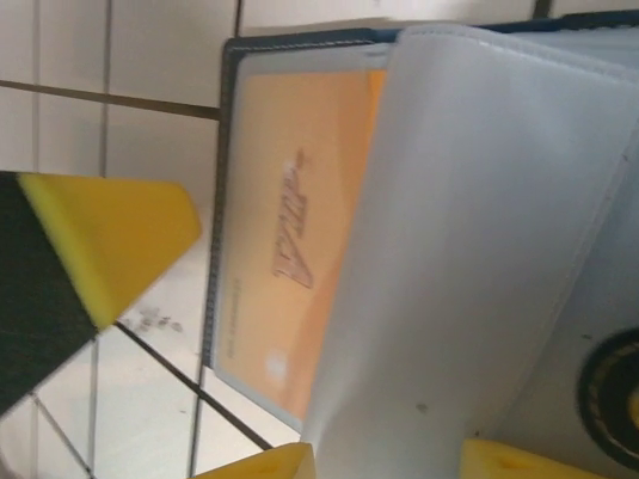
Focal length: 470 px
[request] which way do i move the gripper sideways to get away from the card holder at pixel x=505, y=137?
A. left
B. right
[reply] A.
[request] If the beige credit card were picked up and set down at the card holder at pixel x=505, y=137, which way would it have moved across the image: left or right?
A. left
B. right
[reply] B.
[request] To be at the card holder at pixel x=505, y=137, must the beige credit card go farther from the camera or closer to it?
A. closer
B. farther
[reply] A.
